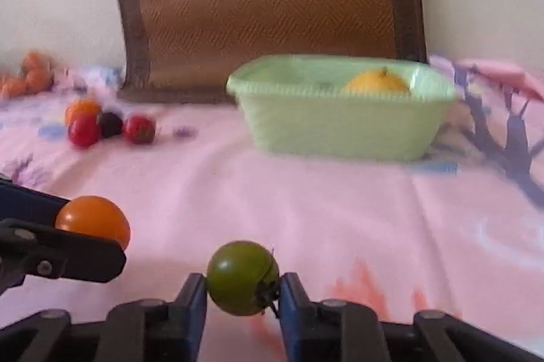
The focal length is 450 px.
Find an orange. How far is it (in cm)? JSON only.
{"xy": [94, 216], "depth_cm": 17.4}
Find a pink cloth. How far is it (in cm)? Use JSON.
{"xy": [523, 230], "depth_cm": 21.9}
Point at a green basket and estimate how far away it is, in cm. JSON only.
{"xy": [292, 100], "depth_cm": 30.5}
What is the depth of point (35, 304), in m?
0.19
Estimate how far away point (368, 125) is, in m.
0.30
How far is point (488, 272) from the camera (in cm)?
18.9
